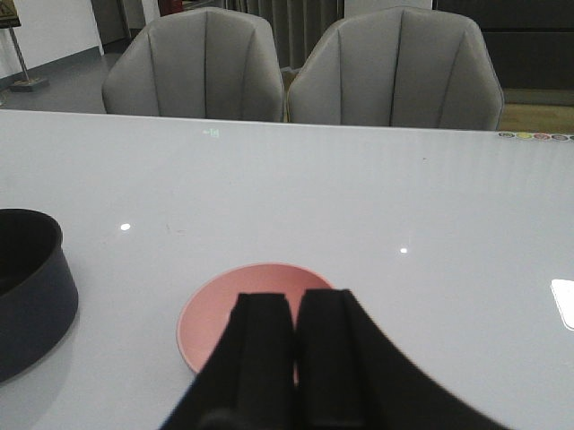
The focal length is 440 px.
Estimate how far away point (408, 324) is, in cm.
41.9
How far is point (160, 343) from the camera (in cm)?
41.3
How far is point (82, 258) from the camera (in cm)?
52.9
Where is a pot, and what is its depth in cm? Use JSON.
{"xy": [32, 296], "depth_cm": 37.2}
